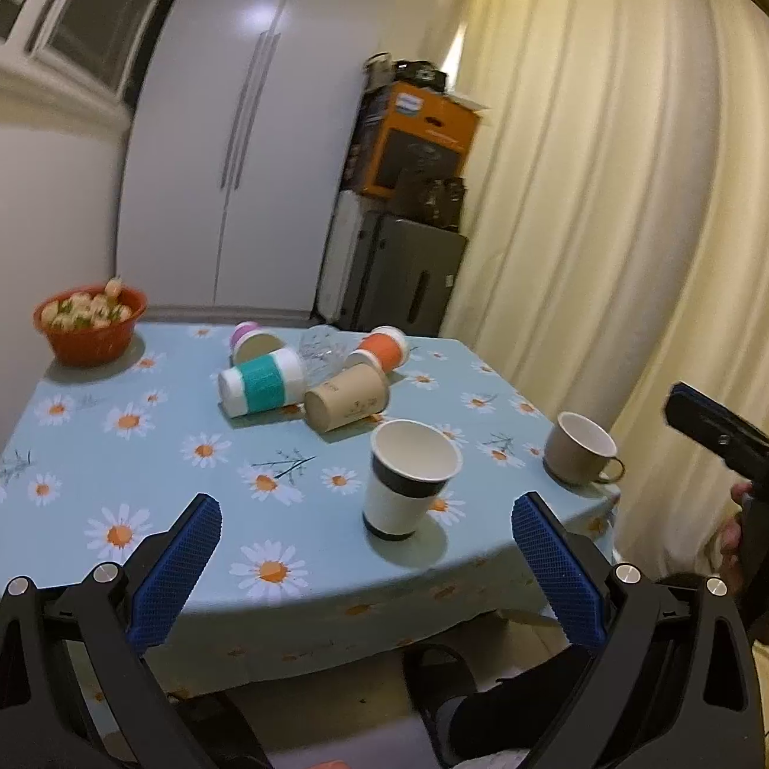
[request] Which sits further from the lens, the brown paper cup at (355, 393) or the black-and-white cup at (414, 460)?
[reply] the brown paper cup
[request] Length of the black-and-white cup at (414, 460) (longest side)? Give it in mm.
[reply] ~103 mm
[request] Say the depth of the beige mug at (579, 449). Give it in mm.
[reply] ~408 mm
